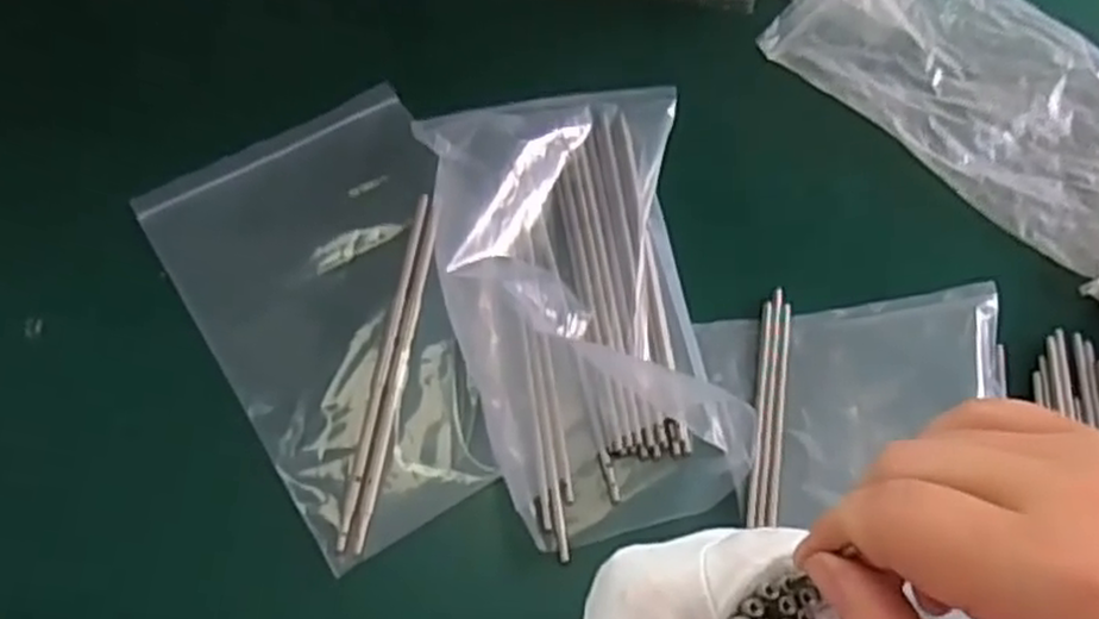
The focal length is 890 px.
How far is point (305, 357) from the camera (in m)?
0.559
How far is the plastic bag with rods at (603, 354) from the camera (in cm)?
56.8
